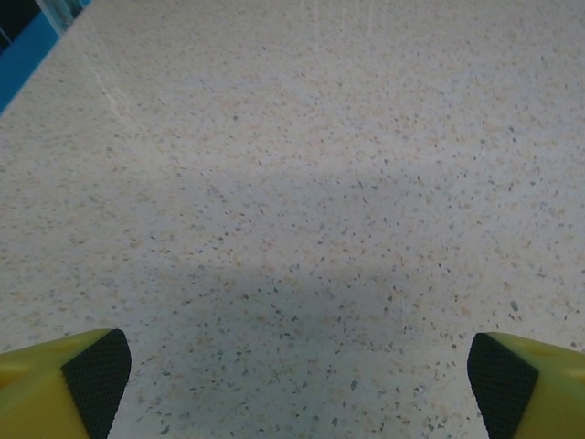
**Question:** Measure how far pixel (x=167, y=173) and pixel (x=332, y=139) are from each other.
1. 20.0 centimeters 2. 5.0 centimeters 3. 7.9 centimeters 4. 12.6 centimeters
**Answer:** 4

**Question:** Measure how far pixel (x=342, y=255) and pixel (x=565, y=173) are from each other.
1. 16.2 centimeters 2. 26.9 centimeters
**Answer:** 1

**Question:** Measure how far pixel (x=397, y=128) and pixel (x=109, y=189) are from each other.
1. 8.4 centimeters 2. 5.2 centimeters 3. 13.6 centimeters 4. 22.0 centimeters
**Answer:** 4

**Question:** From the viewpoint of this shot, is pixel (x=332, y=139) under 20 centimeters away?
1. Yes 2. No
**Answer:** 2

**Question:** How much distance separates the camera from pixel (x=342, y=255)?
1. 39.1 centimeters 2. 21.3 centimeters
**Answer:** 2

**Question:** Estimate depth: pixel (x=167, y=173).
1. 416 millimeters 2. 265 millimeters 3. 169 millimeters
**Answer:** 2

